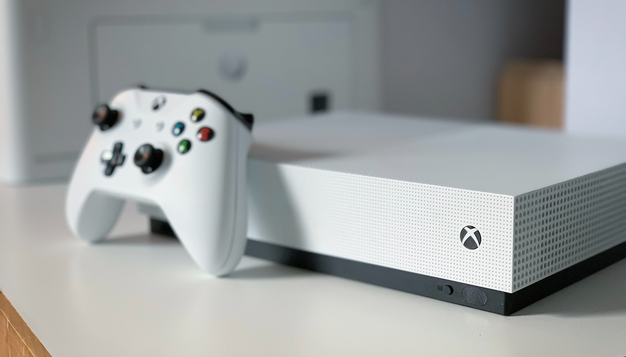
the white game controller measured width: 14.0 cm
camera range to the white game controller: 89.6 cm
